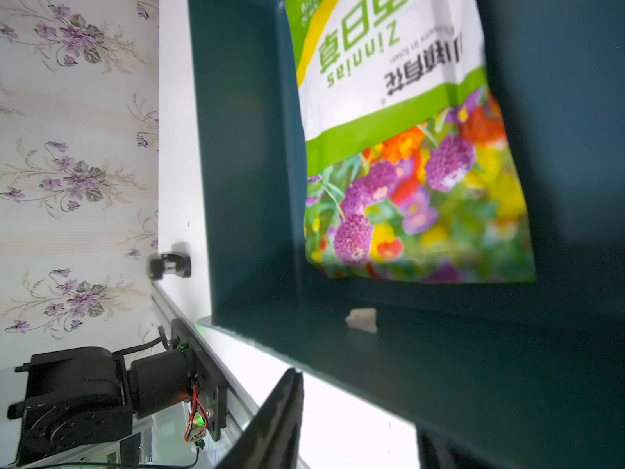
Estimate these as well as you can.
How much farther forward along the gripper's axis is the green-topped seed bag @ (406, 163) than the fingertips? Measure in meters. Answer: Roughly 0.052 meters ahead of the tips.
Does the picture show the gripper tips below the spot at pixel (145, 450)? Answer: No.
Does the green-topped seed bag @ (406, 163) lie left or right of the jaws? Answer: Right.
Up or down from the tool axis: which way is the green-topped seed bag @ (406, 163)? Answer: Shift up.
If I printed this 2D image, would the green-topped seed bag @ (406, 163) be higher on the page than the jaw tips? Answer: Yes.
